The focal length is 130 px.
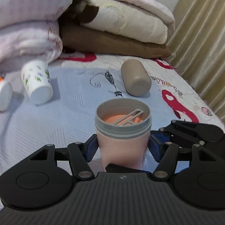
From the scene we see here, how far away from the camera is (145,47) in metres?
0.610

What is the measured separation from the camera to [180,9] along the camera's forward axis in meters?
0.818

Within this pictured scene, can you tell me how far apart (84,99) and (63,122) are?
85mm

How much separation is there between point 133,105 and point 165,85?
0.481 meters

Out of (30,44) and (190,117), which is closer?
(30,44)

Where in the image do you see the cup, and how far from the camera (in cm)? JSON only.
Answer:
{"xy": [123, 138], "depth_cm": 11.3}

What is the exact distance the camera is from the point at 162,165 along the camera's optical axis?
6.7cm

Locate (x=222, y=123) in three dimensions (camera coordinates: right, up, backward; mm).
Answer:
(601, -69, -513)

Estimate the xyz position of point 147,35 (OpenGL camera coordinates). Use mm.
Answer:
(168, 381, -546)

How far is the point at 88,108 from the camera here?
28.5 cm

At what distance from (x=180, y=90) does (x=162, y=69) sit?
0.565 feet

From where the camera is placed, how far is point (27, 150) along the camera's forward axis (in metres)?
0.175

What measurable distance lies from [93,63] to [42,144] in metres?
0.360

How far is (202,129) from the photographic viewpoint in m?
0.150

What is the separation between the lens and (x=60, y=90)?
0.292m

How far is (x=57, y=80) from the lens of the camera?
0.311 m

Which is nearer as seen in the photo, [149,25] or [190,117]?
[190,117]

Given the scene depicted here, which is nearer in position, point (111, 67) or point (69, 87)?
point (69, 87)
